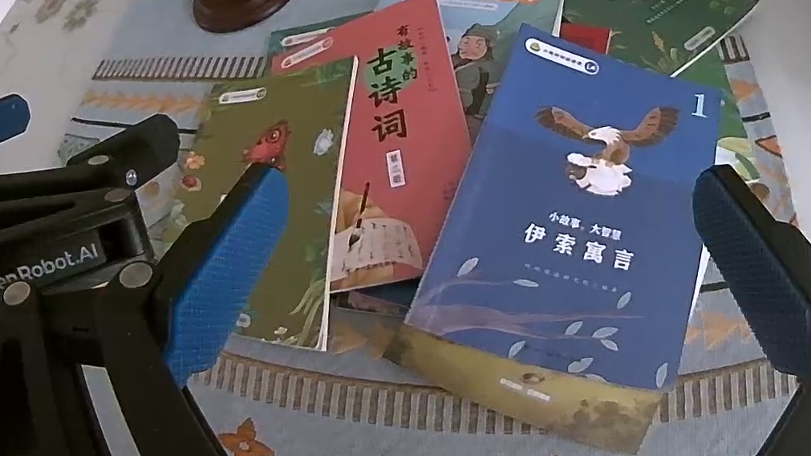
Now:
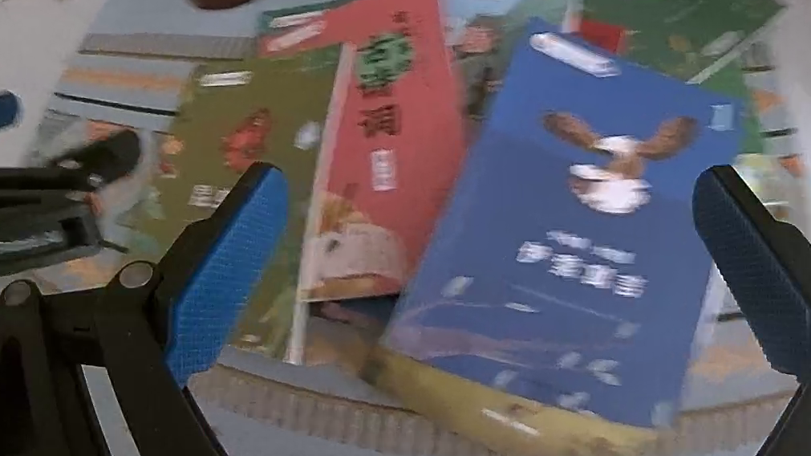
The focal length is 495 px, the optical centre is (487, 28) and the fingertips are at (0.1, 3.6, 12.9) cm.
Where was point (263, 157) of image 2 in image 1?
[278, 164]
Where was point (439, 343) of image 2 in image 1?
[456, 319]
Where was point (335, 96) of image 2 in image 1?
[349, 106]
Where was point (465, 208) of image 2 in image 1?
[472, 198]
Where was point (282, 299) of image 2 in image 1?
[311, 291]
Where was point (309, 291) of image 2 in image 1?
[334, 282]
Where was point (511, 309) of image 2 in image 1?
[519, 285]
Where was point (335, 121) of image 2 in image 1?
[349, 128]
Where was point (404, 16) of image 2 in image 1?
[407, 29]
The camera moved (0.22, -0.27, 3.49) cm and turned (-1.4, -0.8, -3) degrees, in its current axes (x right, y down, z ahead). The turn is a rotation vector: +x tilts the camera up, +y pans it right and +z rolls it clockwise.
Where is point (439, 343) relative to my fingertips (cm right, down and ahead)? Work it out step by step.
Match in image 1: (456, 319)
Lens distortion: too large to triangulate
Depth ≈ 22.0 cm
Right of the camera ≈ -2.5 cm
Down from the camera ≈ 16.4 cm
From the fingertips = (right, down, depth) - fingertips = (-2.5, 16.4, 22.0) - (0.1, 3.6, 12.9) = (-2.6, 12.8, 9.1) cm
Between the fingers? no
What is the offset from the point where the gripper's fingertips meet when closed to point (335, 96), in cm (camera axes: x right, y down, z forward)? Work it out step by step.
Match in image 1: (349, 106)
Lens distortion: small
Corrected for the turn = (349, 106) rotated by (1.4, 0.8, 3) degrees = (353, 86)
Parallax in x = 353 - 335 = 18 px
Pixels from centre = 353 - 487 = -134 px
Depth = (focal length × move right - pixels from centre × move ahead) / parallax = (495 × 0.22 - (-134) × 3.49) / 18 = (108.9 - (-467.66)) / 18 = 576.56 / 18 = 32.0 cm
Right of the camera ≈ -10.2 cm
Down from the camera ≈ 4.6 cm
From the fingertips = (right, down, depth) - fingertips = (-10.2, 4.6, 32.0) - (0.1, 3.6, 12.9) = (-10.3, 1.0, 19.1) cm
Between the fingers? no
